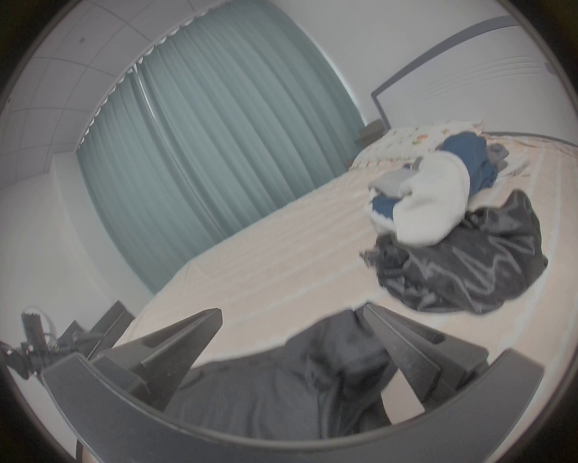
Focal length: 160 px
Say the depth of pixel (239, 150).
=> 1.236 m
Find the distance between pixel (172, 141) and the camera.
=> 1.145 m
closer one? pixel (421, 259) / pixel (160, 218)
=> Pixel (421, 259)
Could you estimate how far pixel (333, 219) is from the camera?
=> 0.464 m
Estimate how far from the lens pixel (205, 185) is.
=> 1.320 m
How far does pixel (332, 106) lie from the point of view of this shot?
=> 1.149 m
